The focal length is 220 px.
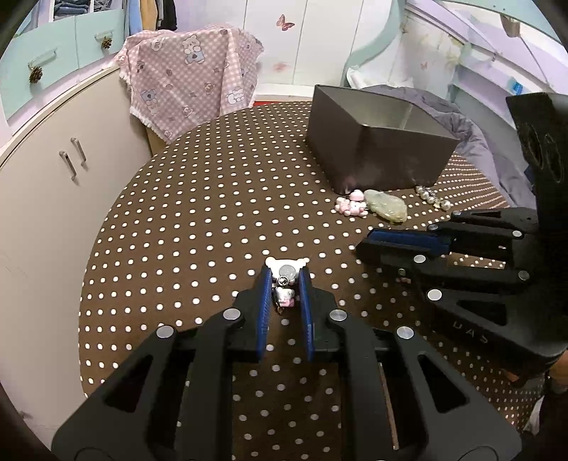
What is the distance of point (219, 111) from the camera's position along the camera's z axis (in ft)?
2.654

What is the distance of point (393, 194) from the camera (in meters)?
0.195

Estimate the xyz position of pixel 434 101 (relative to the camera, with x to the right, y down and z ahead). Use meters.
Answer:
(1.058, -0.842, 1.121)

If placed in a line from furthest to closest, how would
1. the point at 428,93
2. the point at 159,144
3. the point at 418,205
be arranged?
the point at 428,93 → the point at 159,144 → the point at 418,205

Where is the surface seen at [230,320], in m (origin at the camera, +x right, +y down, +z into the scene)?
(-0.020, 0.037, 0.074)

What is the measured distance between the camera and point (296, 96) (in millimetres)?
1239

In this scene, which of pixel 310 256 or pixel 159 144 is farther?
pixel 159 144

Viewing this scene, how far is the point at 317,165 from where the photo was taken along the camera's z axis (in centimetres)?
20.9

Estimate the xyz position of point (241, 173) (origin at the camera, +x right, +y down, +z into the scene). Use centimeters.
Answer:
(-3.9, -4.0, 18.7)

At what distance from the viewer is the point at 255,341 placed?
68 millimetres

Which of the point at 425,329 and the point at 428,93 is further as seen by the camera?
the point at 428,93

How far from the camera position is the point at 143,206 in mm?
151

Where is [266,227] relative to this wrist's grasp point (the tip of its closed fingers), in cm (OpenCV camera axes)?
(-1.3, -3.0, 2.2)

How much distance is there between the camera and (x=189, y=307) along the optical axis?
108mm

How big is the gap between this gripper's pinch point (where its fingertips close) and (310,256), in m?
0.023

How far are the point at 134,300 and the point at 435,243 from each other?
0.188 m

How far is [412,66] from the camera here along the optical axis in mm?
1264

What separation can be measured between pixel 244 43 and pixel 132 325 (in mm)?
1264

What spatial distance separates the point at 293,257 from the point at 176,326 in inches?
3.29

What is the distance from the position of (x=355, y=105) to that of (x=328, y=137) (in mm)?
76

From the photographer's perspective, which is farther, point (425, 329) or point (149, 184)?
point (149, 184)

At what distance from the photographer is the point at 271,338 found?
0.104 m

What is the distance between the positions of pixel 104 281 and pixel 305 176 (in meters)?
0.184

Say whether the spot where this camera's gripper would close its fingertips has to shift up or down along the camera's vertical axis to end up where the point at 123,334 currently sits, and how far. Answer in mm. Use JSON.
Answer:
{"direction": "down", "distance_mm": 32}

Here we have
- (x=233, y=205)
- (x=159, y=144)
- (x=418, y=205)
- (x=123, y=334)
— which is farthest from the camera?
(x=159, y=144)

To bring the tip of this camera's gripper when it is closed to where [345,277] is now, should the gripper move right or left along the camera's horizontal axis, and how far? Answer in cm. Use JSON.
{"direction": "right", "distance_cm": 3.9}

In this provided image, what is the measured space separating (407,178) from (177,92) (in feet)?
3.014
